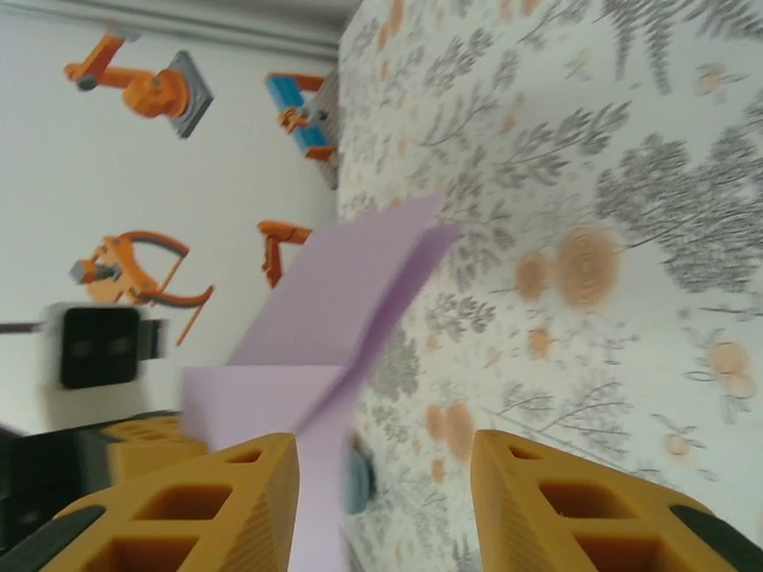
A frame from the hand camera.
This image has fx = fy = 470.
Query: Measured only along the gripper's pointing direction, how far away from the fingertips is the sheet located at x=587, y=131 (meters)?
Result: About 0.172 m.
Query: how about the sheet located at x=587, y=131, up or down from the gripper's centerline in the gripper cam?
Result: Up.
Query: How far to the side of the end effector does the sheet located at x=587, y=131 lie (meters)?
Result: 0.100 m to the right.
